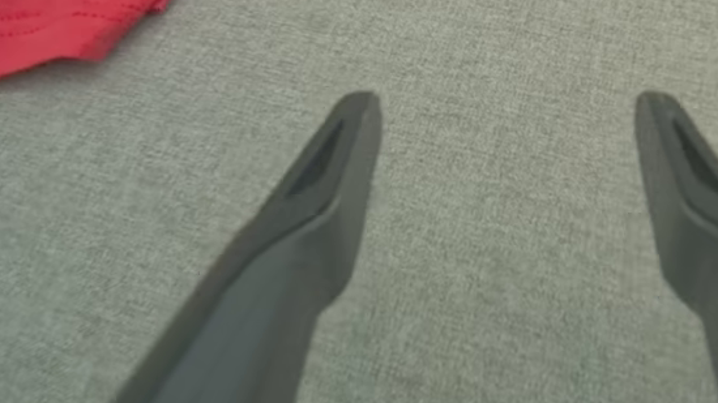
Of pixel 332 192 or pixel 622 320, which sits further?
pixel 622 320

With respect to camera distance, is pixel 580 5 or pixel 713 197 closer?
pixel 713 197

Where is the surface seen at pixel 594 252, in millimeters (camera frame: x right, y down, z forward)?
(54, 12, 145)

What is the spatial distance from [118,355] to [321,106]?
0.073 m

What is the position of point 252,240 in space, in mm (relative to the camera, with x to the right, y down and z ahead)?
(-12, 4, 83)

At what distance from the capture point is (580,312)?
0.462 ft

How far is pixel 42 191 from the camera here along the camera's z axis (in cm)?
18.0

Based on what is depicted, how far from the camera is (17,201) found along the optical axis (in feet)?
0.589

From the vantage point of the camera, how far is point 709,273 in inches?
3.04

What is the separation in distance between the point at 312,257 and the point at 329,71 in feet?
0.343

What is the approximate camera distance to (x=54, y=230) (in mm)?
174

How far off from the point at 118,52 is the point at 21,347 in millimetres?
81

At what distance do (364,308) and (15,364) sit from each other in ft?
0.255

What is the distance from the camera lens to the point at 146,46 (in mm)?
195

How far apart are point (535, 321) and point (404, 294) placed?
30 mm

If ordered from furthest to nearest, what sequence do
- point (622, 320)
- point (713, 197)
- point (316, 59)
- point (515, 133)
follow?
point (316, 59) → point (515, 133) → point (622, 320) → point (713, 197)

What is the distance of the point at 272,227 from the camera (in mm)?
85

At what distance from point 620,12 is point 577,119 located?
0.137 feet

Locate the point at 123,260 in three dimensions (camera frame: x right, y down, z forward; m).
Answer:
(-0.054, 0.013, 0.168)

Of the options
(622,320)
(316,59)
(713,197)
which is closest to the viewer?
(713,197)

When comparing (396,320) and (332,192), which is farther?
(396,320)

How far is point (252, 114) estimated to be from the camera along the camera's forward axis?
0.178 meters

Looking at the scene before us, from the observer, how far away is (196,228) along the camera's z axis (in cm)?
16.7
